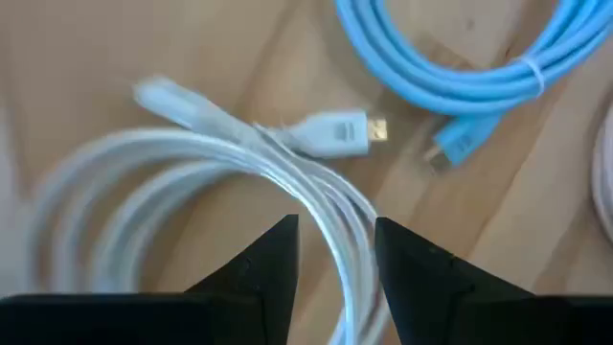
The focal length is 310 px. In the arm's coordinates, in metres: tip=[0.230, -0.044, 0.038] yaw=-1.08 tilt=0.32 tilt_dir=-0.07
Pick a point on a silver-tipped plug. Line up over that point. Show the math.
Silver-tipped plug: pixel (334, 134)
Spot straight below the gripper: (325, 217)
Error right in the picture ≈ 0.005 m
Error up in the picture ≈ 0.035 m
Picture right, in the arm's axes = (cos(yaw), sin(yaw)) = (cos(-1.08), sin(-1.08)) = (0.471, -0.882)
Picture up, in the arm's axes = (-sin(yaw), cos(yaw)) = (0.882, 0.471)
Move = error right × picture right + error up × picture up = 0.005 × (0.471, -0.882) + 0.035 × (0.882, 0.471) = (0.033, 0.012) m
Target = tip + move = (0.230, -0.044) + (0.033, 0.012) = (0.263, -0.032) m
Length of the move = √(0.033² + 0.012²) = 0.035 m
Lined up to begin with (within 0.02 m)? 0.035 ≥ 0.02, so no
